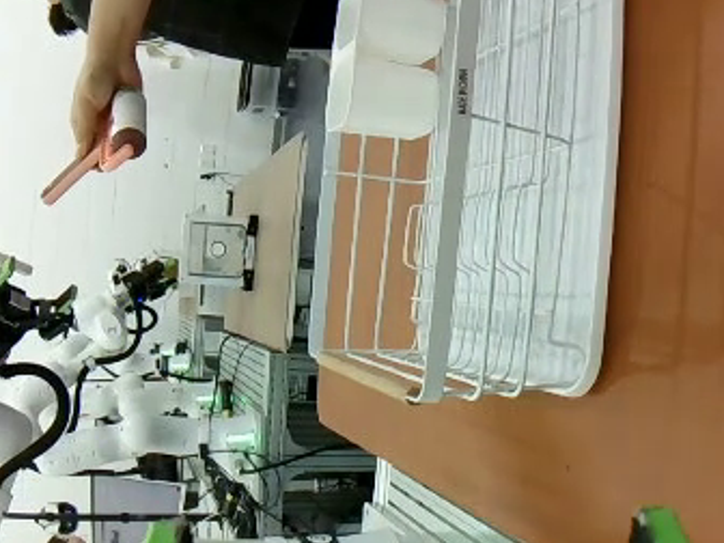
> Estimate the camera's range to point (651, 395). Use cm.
50.3 cm
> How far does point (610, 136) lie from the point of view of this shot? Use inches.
22.2 in
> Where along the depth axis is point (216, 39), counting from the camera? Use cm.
233.7 cm
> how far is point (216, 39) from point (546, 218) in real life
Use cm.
191.4 cm
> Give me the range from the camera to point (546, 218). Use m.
0.655 m
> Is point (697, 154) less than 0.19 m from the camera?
no
